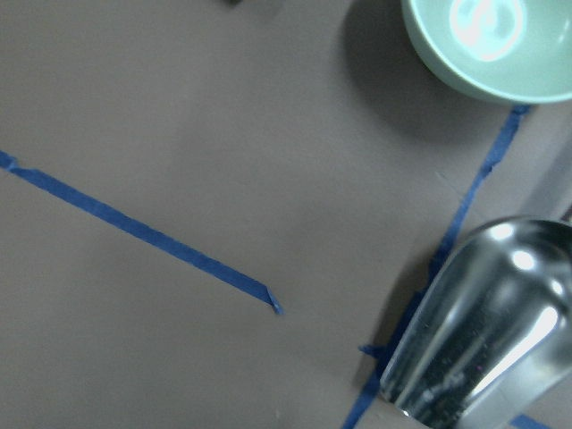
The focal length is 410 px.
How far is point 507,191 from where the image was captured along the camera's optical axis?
0.866 ft

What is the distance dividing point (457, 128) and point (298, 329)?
16.4cm

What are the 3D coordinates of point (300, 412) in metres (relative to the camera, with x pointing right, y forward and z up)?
(0.009, 0.264, -0.128)

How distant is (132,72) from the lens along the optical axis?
26.2 centimetres

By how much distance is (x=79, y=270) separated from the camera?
26.3 centimetres

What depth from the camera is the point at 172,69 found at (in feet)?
0.861

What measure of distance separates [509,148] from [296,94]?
0.141 metres

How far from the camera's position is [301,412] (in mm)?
264

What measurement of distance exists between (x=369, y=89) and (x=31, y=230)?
23.3 centimetres

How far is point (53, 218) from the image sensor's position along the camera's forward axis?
262 millimetres

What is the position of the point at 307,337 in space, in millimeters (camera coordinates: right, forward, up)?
(13, 264, -79)

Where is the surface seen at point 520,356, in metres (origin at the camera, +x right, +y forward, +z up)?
(0.137, 0.241, -0.084)

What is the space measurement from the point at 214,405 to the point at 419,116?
8.91 inches

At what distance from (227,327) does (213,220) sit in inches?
2.72

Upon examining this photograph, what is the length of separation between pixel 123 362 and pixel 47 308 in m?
0.059

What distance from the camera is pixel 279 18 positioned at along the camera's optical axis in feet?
0.862

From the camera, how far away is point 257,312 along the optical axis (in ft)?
0.865

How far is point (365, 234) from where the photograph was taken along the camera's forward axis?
0.264 metres
